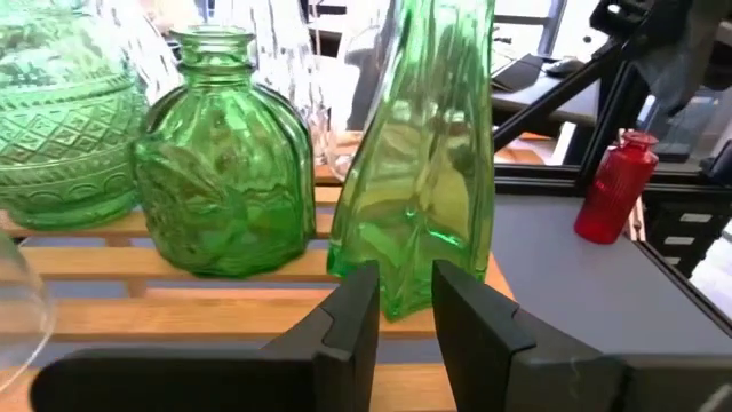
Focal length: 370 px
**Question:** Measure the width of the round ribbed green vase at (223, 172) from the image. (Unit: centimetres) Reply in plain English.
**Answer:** Something like 6.1 cm.

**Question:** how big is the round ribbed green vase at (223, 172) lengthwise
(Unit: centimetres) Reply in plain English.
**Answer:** 8.5 cm or so.

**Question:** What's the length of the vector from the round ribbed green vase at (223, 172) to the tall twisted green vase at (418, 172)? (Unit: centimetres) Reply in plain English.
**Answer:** It comes to 6.3 cm.

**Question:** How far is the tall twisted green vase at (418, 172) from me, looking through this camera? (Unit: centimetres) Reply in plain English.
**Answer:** Close to 10.7 cm.

